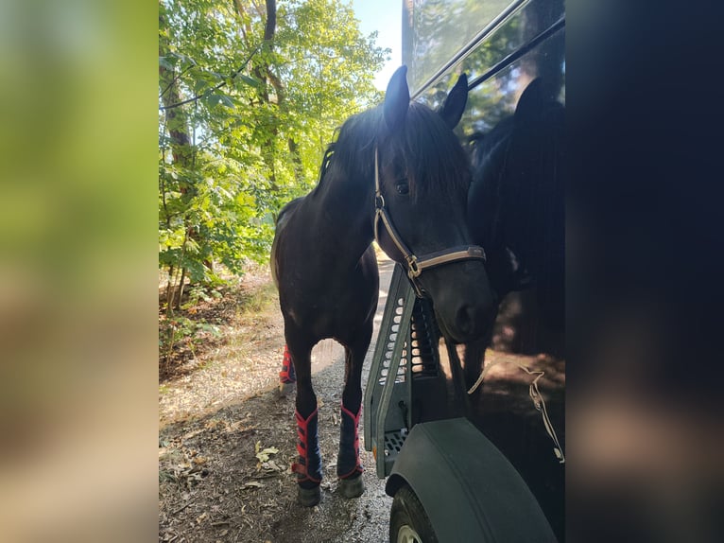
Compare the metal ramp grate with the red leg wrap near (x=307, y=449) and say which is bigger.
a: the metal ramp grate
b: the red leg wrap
a: the metal ramp grate

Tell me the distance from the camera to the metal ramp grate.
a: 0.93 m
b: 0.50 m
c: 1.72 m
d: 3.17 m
c: 1.72 m

